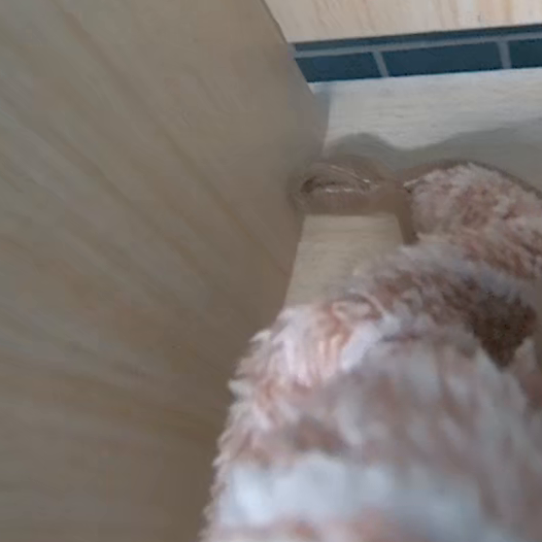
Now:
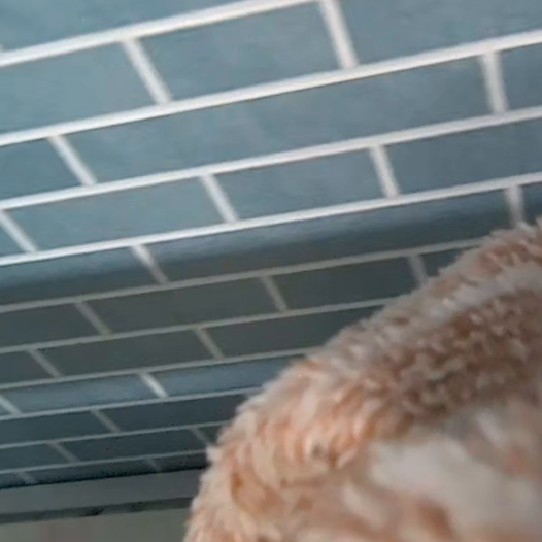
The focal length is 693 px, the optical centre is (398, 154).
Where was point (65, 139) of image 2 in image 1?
out of view
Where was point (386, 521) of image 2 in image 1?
moved
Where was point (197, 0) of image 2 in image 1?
out of view
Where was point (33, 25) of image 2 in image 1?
out of view
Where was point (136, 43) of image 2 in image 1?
out of view
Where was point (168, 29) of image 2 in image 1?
out of view
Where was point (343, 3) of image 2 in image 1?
out of view
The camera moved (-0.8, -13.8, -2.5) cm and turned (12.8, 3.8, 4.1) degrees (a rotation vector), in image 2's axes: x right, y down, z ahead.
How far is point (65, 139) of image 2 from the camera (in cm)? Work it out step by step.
Match in image 1: out of view, so can't triangulate
Estimated depth: about 34.3 cm
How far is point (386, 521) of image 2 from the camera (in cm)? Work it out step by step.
Match in image 1: it moved, so can't triangulate
Estimated depth: about 7.2 cm
